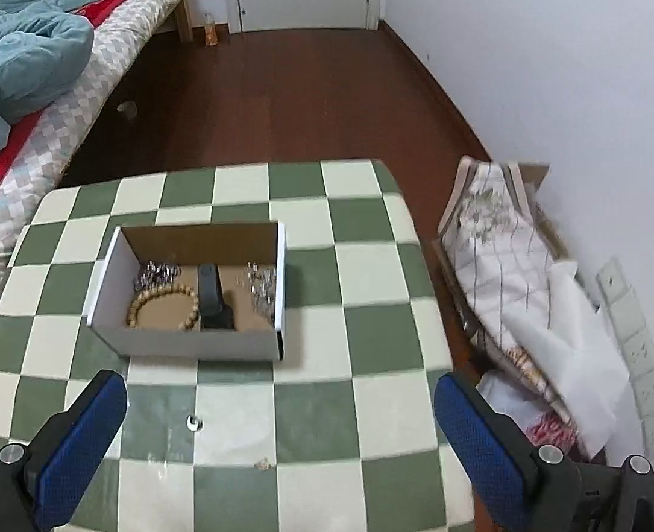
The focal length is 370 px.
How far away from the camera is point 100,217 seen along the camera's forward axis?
45.1 centimetres

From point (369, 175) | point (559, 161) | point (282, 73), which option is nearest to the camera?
point (369, 175)

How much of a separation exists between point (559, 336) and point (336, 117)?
1.149 metres

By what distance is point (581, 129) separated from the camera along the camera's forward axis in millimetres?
713

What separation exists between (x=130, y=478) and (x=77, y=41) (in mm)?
793

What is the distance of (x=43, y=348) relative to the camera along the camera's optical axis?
1.090 ft

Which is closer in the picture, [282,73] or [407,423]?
[407,423]

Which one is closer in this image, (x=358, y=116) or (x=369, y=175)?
(x=369, y=175)

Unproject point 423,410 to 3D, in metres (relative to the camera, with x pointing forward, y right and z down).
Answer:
(0.336, 0.097, 0.139)

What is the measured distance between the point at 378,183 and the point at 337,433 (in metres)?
0.338

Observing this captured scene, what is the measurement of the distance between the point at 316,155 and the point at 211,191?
0.823 m

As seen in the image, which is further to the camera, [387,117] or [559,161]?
[387,117]

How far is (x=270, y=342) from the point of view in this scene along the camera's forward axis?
1.045ft

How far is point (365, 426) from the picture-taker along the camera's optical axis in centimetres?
32.4

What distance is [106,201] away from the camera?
469mm

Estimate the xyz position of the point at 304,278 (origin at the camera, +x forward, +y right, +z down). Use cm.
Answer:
(41.5, -2.5, 1.4)

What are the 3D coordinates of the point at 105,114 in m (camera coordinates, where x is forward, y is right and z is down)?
(1.382, -0.998, -0.709)

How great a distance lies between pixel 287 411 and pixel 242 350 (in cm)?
7.2

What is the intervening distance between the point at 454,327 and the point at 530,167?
43.2 cm

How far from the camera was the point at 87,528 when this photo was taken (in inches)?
9.13

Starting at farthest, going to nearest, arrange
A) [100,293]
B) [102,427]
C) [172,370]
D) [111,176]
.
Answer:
[111,176] → [172,370] → [100,293] → [102,427]

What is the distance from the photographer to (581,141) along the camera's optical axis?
0.719 meters

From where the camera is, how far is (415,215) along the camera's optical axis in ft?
3.665
